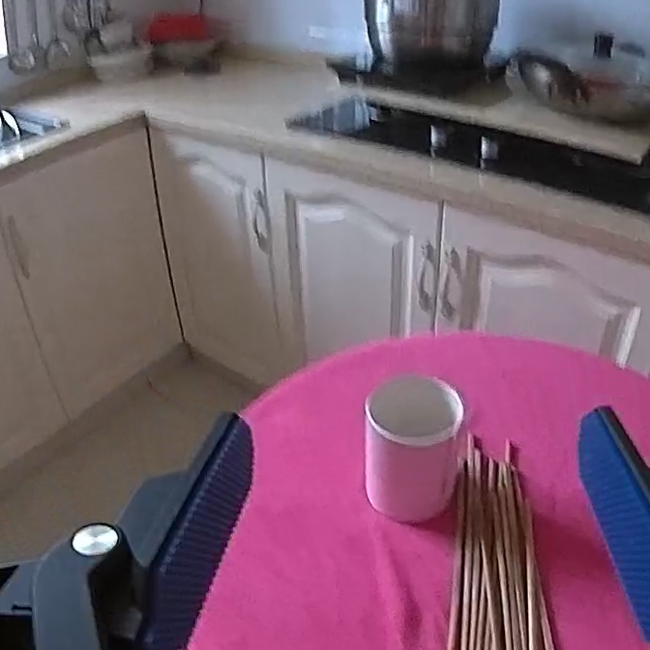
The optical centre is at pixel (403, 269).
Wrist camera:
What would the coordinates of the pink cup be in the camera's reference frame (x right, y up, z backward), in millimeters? (4, -126, -499)
